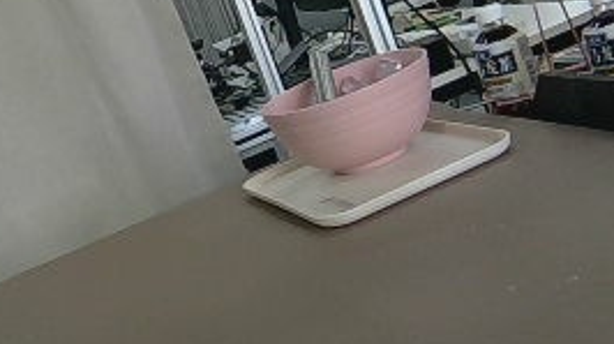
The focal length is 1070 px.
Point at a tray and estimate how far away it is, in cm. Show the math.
Pixel: (444, 148)
Endpoints: (274, 204), (509, 138)
Apparent size = sqrt((509 - 274)^2 + (204 - 138)^2) = 244 px
Actual size ≈ 25.2 cm
Distance from the camera = focal length * actual size / apparent size = 1070 * 25.2 / 244 = 110.5 cm
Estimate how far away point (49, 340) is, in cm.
103.2
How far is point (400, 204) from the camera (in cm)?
102.5
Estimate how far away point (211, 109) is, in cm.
197.3
